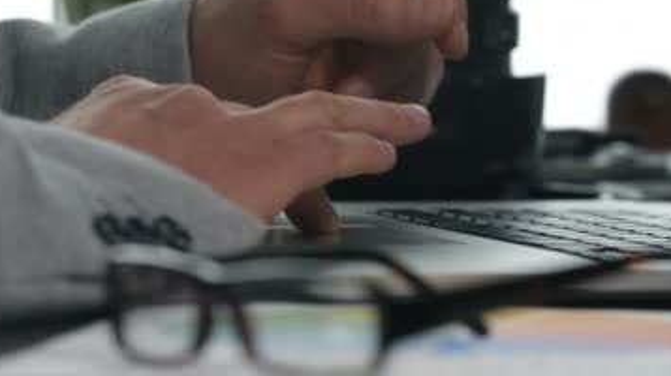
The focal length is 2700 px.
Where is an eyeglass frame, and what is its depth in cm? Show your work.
Location: (384, 301)
Opposite edges: (109, 297), (636, 260)
Apparent size = √((636 - 109)² + (297 - 260)²) = 528 px
Real size ≈ 18.9 cm
Distance from the camera = focal length · real size / apparent size = 2700 · 18.9 / 528 = 96.6 cm
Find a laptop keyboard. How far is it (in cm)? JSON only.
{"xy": [589, 230], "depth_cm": 132.8}
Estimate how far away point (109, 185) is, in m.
1.09
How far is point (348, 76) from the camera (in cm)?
147.6
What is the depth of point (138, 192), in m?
1.09
